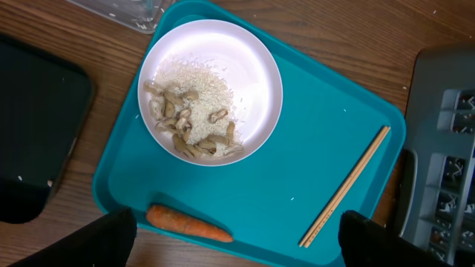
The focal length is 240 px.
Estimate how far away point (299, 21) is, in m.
0.349
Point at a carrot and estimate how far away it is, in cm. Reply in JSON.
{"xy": [167, 219], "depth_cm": 30.6}
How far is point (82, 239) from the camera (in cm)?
6.5
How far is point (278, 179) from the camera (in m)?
0.365
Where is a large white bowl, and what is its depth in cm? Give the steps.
Position in the image: (206, 39)
Opposite edges: (210, 20), (210, 165)
Size in pixels = 165 − 20 = 145 px
Actual size ≈ 18.5 cm
Depth = focal length × actual size ÷ size in pixels = 240 × 18.5 ÷ 145 = 30.6 cm
